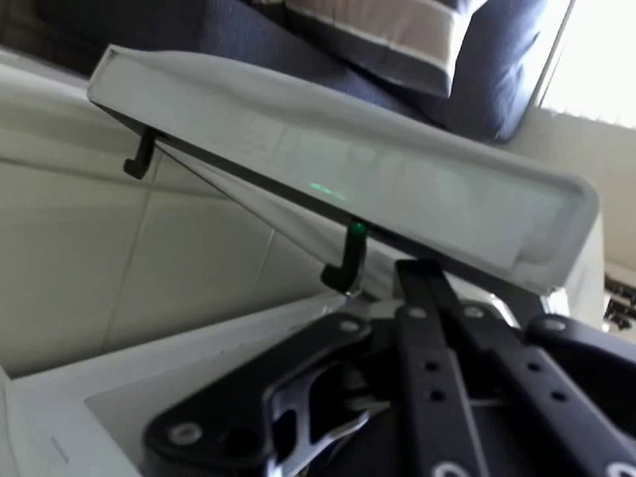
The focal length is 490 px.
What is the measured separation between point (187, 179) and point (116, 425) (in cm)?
19.7

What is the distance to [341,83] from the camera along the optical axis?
0.95 meters

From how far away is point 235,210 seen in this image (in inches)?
18.01

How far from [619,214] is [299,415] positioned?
1.27 m

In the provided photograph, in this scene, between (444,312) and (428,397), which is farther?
(444,312)

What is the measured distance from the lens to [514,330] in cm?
12.1

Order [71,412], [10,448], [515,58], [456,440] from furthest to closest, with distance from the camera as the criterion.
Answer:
[515,58] → [71,412] → [10,448] → [456,440]

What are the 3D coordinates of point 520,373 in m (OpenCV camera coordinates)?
(0.040, 0.026, 0.094)

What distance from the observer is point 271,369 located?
103 millimetres

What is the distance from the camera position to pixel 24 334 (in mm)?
351

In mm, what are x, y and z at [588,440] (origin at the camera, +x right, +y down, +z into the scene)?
(42, 31, 74)

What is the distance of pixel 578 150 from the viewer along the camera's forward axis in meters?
1.21

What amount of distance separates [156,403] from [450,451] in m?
0.38

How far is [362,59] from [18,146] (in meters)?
0.72

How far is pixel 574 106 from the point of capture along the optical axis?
1.22 meters

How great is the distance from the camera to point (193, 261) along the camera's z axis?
0.44 m

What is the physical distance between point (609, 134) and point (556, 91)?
0.577 feet

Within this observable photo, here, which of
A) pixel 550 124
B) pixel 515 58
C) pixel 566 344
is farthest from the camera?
pixel 550 124

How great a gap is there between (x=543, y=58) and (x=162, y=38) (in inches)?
37.70

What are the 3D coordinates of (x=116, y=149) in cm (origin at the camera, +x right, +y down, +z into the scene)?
(-14.3, -6.3, 34.8)

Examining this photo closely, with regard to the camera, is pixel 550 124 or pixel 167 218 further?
pixel 550 124

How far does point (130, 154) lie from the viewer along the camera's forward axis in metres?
0.36
